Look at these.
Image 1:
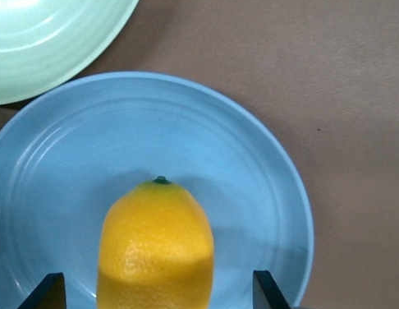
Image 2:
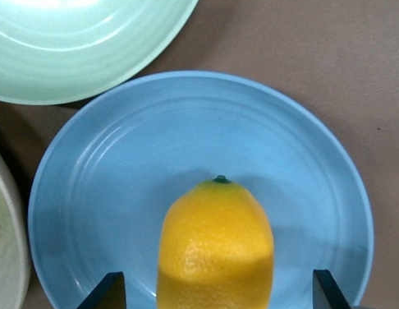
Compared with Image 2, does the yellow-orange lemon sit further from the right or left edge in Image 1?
Right
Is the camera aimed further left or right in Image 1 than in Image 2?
Right
